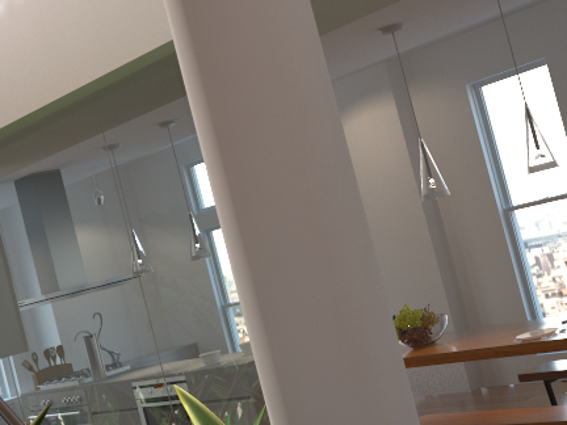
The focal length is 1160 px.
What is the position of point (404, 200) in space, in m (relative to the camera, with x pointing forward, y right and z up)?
(9.44, 0.98, 0.10)

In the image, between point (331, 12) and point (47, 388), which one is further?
point (47, 388)

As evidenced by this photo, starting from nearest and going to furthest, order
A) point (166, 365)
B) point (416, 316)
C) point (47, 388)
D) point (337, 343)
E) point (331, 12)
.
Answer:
point (337, 343)
point (331, 12)
point (166, 365)
point (47, 388)
point (416, 316)

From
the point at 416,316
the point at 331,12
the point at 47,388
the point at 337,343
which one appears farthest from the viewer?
the point at 416,316

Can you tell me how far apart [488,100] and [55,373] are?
4.89 m

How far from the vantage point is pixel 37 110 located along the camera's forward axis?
15.3 feet

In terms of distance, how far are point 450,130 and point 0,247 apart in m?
4.71

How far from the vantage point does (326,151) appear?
8.39 feet

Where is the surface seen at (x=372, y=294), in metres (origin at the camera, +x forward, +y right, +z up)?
(2.57, 0.19, -0.18)

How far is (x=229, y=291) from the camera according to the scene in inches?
164

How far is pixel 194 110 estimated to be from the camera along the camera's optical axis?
263cm

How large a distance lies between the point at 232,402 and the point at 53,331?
1.19m

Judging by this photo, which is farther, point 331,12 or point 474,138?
point 474,138

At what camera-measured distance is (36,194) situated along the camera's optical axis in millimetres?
5010

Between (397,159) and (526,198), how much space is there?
112 centimetres

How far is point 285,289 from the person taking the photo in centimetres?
252

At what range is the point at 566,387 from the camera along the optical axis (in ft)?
27.8

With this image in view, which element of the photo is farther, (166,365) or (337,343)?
(166,365)

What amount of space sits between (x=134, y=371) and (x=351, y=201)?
2.33 meters

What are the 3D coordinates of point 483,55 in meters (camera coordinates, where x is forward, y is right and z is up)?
(8.81, 1.50, 1.18)

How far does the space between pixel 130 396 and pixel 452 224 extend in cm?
500

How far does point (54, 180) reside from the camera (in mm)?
4883

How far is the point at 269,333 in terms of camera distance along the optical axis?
2.55 metres
